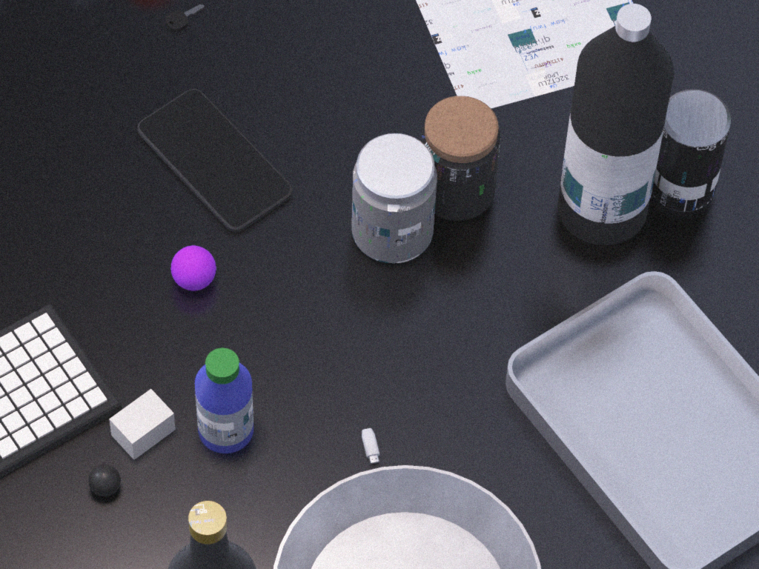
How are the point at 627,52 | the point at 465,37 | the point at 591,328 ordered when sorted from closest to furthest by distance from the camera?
the point at 627,52 → the point at 591,328 → the point at 465,37

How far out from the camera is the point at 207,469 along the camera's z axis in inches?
101.94

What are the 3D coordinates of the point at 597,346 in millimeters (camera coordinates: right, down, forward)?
(206, 59, 2662)

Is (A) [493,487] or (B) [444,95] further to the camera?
(B) [444,95]

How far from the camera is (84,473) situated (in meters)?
2.585

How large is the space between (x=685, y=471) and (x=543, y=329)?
0.648ft

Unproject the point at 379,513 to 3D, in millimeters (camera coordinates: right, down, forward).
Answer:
(0, 208, 2563)

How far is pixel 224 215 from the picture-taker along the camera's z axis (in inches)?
107.18

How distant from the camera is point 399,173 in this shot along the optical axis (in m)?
2.620

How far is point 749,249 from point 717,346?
0.124 meters

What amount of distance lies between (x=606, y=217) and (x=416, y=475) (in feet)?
1.075

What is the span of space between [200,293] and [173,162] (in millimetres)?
148

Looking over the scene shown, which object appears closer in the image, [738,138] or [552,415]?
[552,415]

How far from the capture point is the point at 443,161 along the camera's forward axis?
2.651m

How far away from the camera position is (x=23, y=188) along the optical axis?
274.3 centimetres

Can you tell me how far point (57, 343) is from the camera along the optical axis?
2635mm

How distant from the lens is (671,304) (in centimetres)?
268.7
